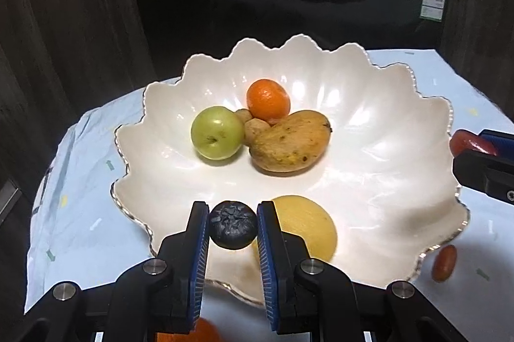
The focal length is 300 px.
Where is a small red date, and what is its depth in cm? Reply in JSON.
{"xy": [444, 262], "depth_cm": 16.9}
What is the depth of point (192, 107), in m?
0.295
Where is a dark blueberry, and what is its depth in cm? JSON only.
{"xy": [234, 223], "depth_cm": 11.4}
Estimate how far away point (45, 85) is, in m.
0.419
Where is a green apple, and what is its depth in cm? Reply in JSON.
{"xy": [217, 133], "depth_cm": 25.6}
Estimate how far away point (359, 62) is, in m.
0.296
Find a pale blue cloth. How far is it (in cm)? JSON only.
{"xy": [80, 232], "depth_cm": 23.4}
